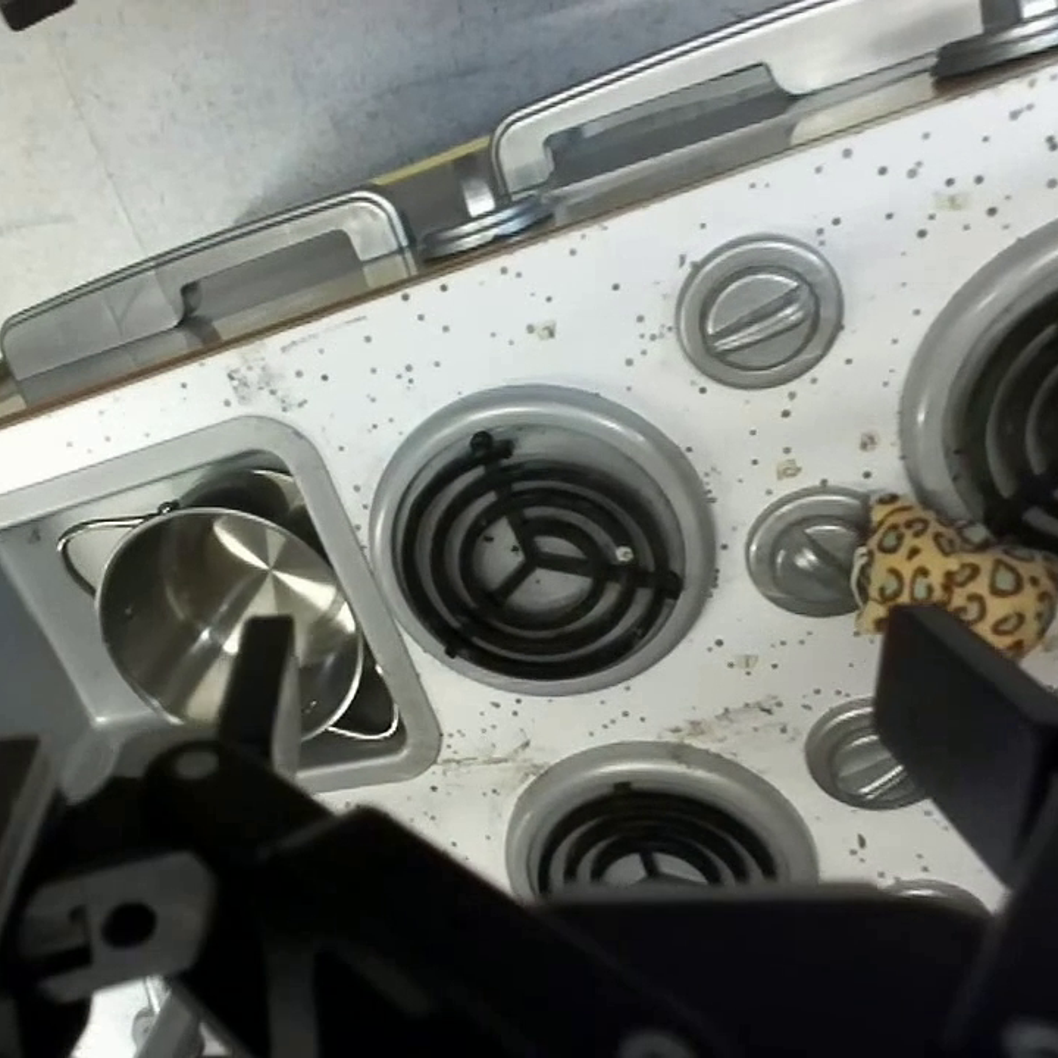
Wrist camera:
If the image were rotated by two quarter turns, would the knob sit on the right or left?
left
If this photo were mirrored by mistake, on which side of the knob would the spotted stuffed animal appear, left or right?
left
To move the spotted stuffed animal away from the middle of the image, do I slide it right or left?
right
